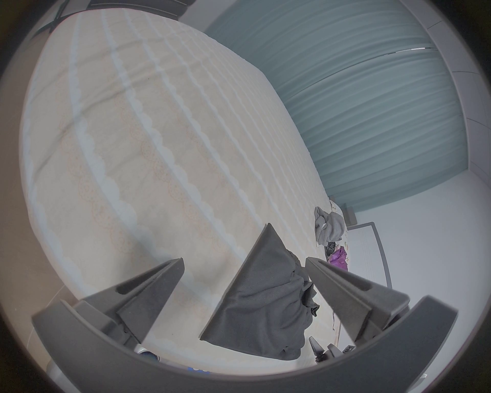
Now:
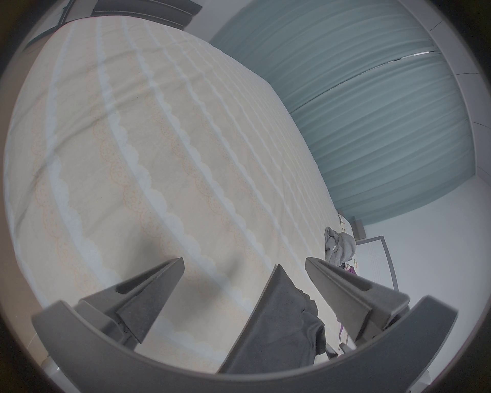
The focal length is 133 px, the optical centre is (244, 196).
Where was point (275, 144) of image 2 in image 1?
[266, 126]
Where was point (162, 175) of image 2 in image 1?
[171, 137]
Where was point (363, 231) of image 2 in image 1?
[354, 217]
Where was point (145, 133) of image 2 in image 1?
[156, 106]
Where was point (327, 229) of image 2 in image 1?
[317, 208]
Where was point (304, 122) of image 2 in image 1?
[297, 111]
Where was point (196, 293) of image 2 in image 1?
[196, 232]
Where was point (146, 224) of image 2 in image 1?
[158, 170]
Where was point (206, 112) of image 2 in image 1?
[204, 94]
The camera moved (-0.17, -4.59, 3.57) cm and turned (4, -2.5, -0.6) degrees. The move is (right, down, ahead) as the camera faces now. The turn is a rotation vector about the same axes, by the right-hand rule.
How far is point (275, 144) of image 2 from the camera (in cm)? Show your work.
Same point in image 1: (266, 126)
Lens distortion: too large to triangulate
Estimated depth ≈ 40.8 cm
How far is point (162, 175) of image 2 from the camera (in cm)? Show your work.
Same point in image 1: (171, 137)
Lens distortion: too large to triangulate
Estimated depth ≈ 12.9 cm
